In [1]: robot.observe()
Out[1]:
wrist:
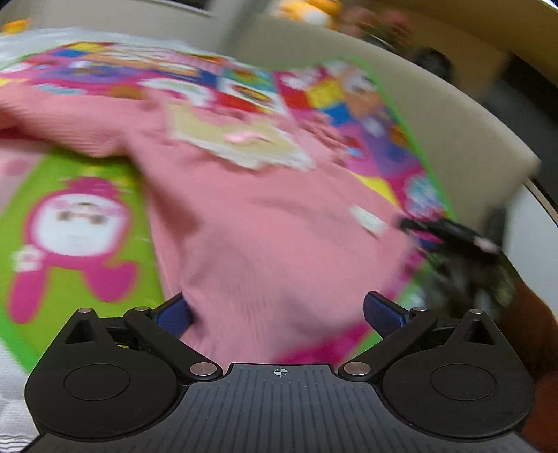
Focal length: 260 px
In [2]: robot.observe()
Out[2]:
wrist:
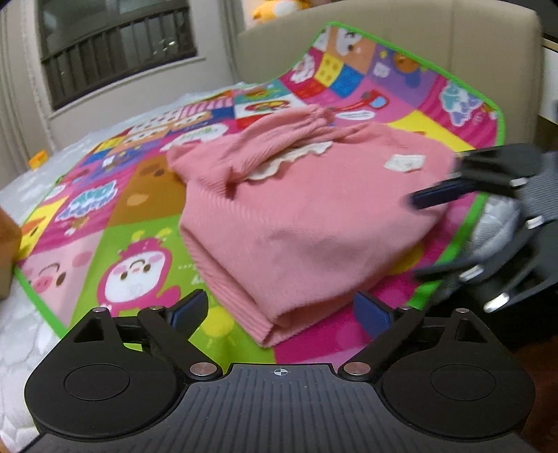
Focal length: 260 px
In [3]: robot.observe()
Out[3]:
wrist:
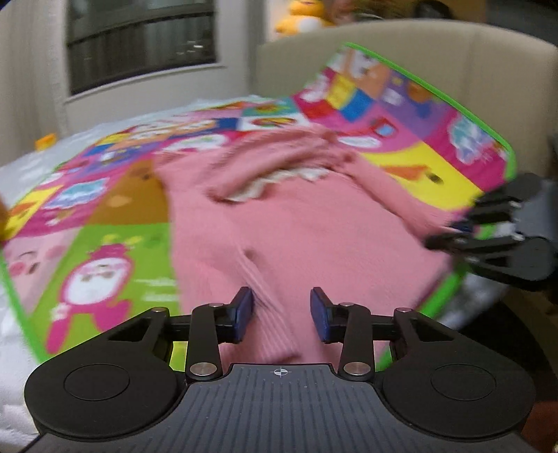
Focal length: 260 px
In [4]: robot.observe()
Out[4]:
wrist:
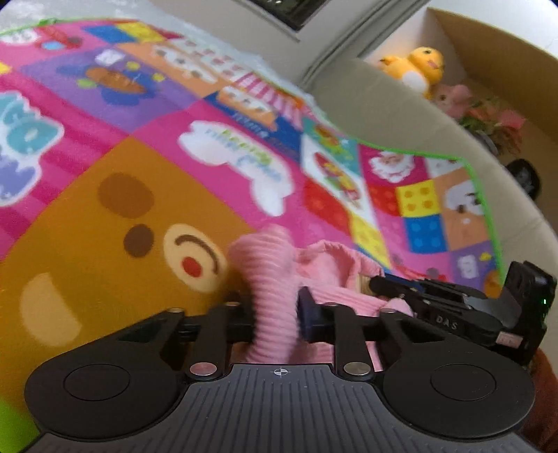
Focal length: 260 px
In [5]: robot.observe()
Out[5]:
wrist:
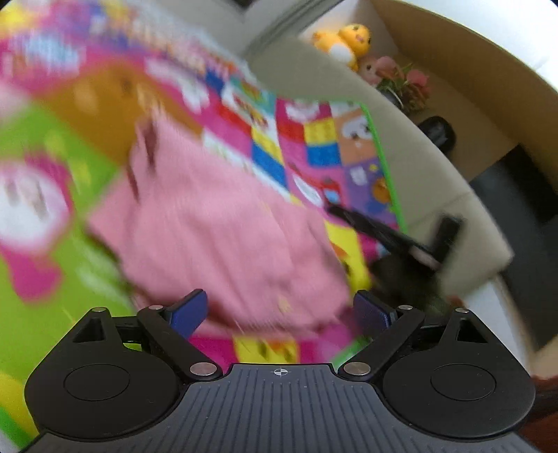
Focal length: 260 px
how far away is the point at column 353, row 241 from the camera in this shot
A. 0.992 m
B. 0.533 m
B
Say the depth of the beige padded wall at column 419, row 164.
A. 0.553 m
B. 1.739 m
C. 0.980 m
A
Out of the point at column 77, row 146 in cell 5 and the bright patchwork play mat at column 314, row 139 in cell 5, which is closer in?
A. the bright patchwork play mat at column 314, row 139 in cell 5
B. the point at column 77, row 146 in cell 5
B
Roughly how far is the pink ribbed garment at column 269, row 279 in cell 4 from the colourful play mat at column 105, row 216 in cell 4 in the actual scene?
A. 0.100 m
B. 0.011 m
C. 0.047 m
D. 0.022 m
A
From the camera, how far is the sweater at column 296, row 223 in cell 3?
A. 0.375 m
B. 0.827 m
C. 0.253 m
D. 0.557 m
C
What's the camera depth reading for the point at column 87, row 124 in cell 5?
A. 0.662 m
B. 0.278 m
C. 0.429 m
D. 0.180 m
D
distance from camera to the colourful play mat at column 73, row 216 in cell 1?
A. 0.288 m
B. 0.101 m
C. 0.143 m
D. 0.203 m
C
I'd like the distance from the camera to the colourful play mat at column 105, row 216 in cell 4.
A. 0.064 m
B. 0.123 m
B
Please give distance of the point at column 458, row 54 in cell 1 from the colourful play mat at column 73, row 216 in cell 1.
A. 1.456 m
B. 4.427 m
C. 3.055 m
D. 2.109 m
A
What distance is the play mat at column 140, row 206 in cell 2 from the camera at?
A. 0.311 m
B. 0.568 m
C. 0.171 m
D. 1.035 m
A
